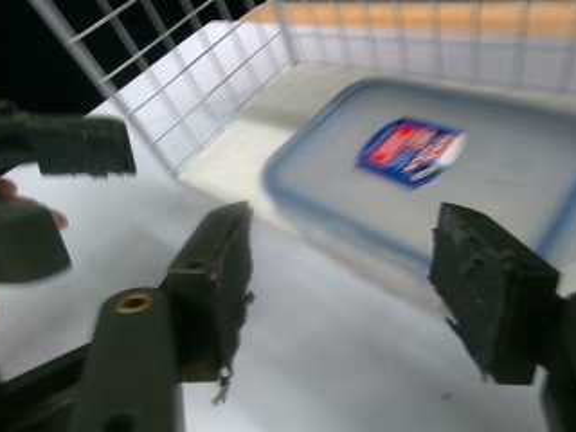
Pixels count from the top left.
point column 236, row 193/point column 549, row 306 closer to camera - Point column 549, row 306
point column 51, row 144 z-depth - 15.9 centimetres
point column 566, row 35/point column 472, row 395 farther from lens - Point column 566, row 35
point column 110, row 141/point column 285, row 303 farther from lens - Point column 285, row 303
measured distance point column 110, row 141 to point column 236, row 193 - 11.2 centimetres
line length point column 566, row 35 to point column 51, row 144 - 34.2 centimetres
